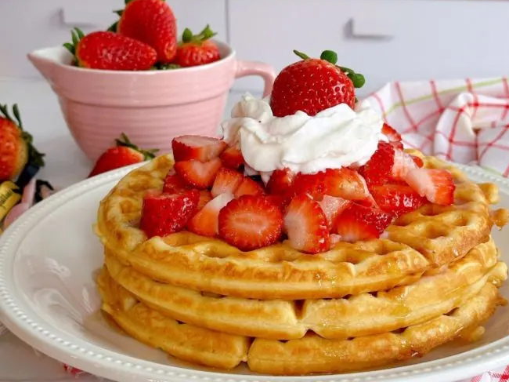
1. From the image, estimate how long the sliced strawberry seen at <333, 184> really is.
[A] 3.3 cm
[B] 6.5 cm
A
2. Figure out the length of the whole strawberry seen at <314, 85>.
[A] 3.1 cm
[B] 9.1 cm
[C] 4.4 cm
[D] 6.3 cm
C
3. What is the distance between the top waffle seen at <286, 263> and the sliced strawberry seen at <333, 184>, measured point to point?
[A] 9.2 cm
[B] 29.1 cm
[C] 16.4 cm
[D] 5.2 cm
D
